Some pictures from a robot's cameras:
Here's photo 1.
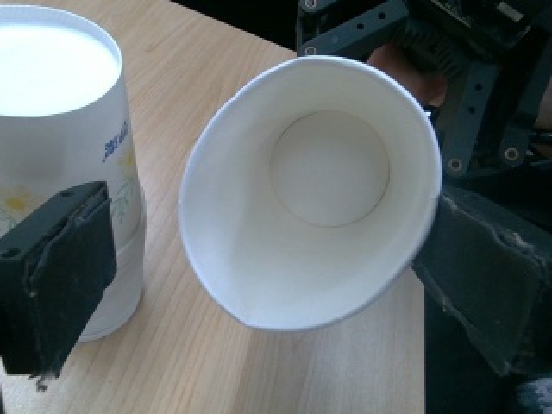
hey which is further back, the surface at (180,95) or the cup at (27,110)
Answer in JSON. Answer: {"answer": "surface at (180,95)"}
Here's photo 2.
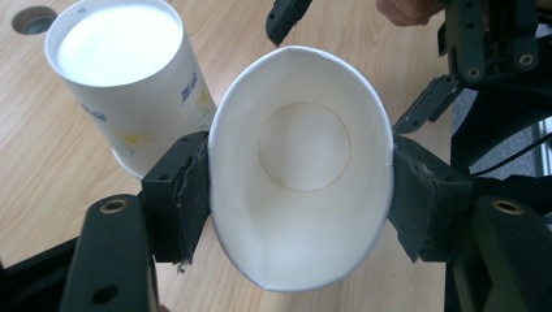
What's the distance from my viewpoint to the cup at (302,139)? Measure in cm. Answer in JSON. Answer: {"answer_cm": 11.5}
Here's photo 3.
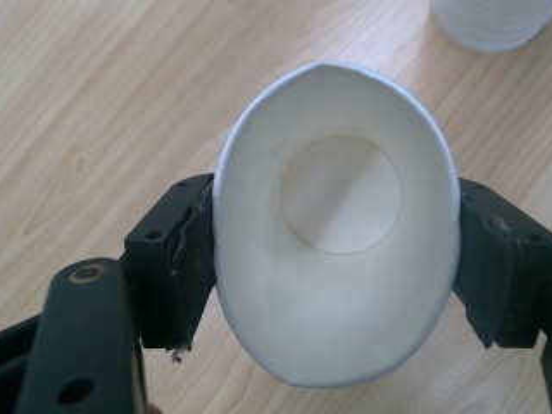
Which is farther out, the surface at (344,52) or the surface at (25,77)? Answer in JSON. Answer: {"answer": "surface at (25,77)"}
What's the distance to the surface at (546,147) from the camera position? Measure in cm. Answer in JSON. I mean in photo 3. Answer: {"answer_cm": 21.7}
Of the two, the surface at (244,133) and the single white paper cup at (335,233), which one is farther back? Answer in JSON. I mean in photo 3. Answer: {"answer": "single white paper cup at (335,233)"}
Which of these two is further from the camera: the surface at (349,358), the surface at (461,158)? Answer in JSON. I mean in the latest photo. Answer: {"answer": "surface at (461,158)"}
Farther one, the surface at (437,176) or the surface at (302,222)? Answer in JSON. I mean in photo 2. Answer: {"answer": "surface at (302,222)"}
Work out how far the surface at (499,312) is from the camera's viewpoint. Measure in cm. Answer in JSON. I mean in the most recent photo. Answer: {"answer_cm": 7.3}
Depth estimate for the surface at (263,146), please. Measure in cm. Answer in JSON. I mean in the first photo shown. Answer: {"answer_cm": 11.6}
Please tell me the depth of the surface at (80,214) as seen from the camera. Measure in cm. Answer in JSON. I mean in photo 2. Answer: {"answer_cm": 25.4}
